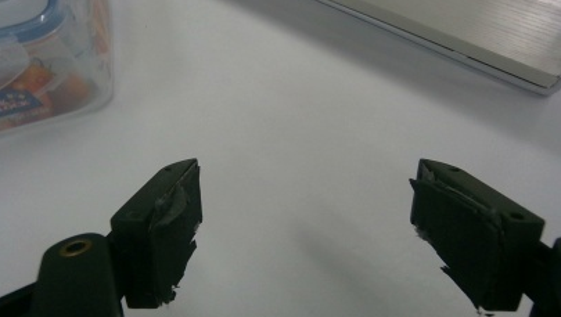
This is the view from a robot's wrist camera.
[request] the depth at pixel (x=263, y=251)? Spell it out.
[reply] sixteen centimetres
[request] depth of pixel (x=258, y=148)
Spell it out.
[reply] nineteen centimetres
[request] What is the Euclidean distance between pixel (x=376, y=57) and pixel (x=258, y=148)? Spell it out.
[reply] eleven centimetres
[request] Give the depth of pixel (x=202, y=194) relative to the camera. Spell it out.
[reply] seventeen centimetres
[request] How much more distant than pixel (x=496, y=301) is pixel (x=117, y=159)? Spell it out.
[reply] twelve centimetres
